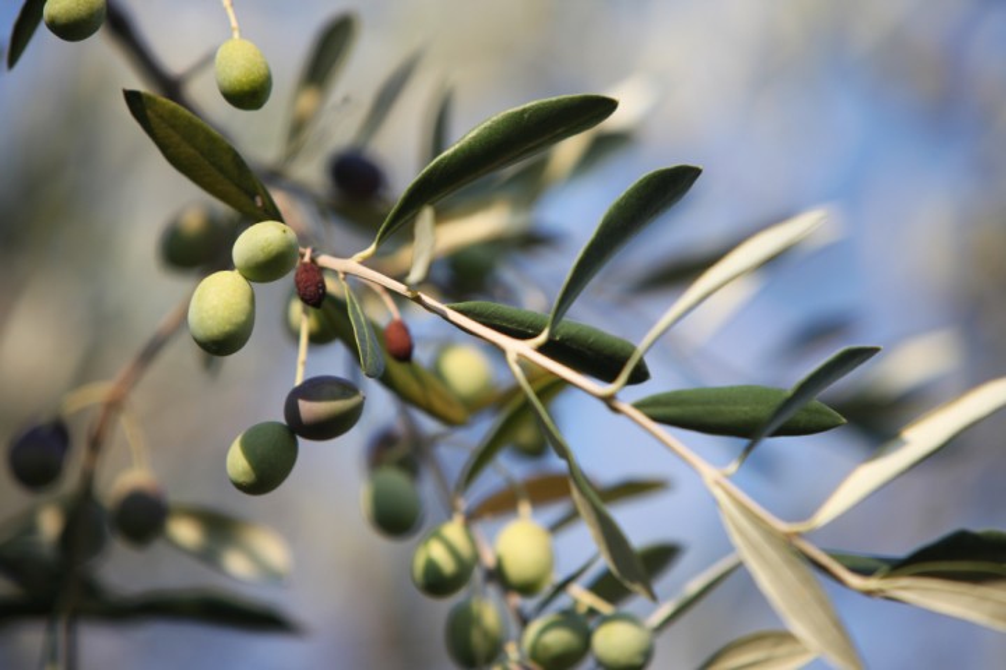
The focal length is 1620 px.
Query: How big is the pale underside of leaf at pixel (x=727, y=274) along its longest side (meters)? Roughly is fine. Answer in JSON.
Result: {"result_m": 0.06}
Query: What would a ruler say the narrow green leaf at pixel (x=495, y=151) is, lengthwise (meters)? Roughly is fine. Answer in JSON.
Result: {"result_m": 0.06}
